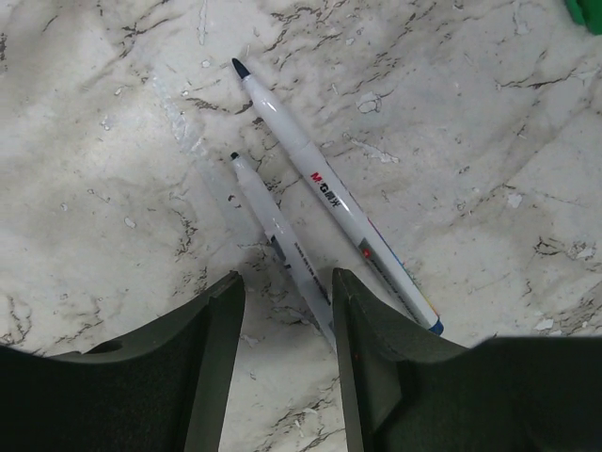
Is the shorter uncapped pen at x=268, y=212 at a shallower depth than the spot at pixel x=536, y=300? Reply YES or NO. YES
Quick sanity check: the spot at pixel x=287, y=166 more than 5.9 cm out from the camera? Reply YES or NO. YES
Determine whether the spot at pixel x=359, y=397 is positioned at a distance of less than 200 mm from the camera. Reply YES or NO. YES
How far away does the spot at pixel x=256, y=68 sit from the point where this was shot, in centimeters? 12.5 cm
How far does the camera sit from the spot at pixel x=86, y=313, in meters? 0.151 m
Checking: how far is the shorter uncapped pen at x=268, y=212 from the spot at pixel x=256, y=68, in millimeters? 50 mm
